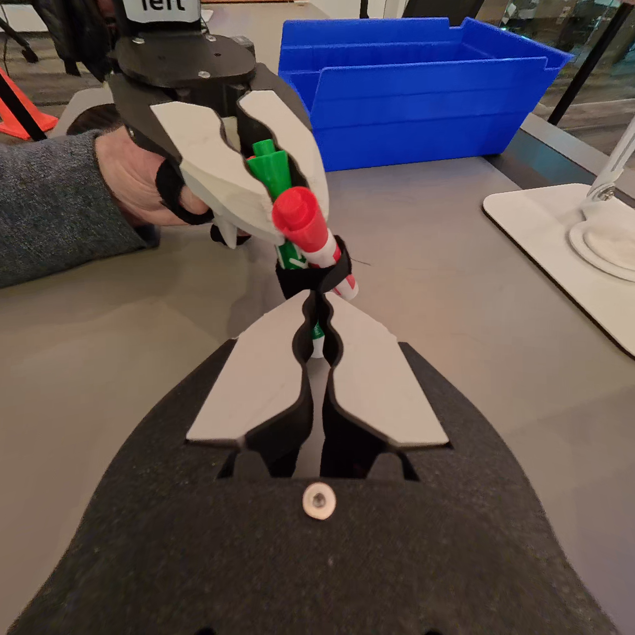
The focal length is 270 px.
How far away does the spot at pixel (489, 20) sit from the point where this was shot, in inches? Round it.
approx. 131 in
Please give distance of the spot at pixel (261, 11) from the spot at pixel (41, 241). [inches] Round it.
approx. 62 in
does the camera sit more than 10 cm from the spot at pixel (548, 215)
yes
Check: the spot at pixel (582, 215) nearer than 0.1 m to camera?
no
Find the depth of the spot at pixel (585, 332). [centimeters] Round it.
approx. 21 cm
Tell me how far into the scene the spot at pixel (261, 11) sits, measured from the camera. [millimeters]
approx. 1141 mm
